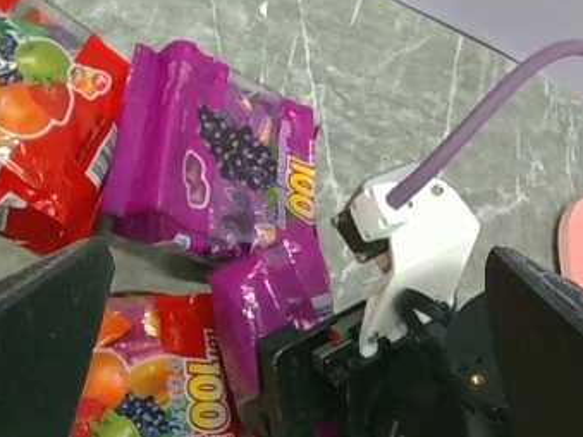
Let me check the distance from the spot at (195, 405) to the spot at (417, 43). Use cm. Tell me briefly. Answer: Estimated: 49.7 centimeters.
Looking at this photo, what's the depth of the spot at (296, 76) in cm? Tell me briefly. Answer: I'd estimate 63.0 centimeters.
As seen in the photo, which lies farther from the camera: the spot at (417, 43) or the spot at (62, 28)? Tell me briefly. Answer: The spot at (417, 43) is further away.
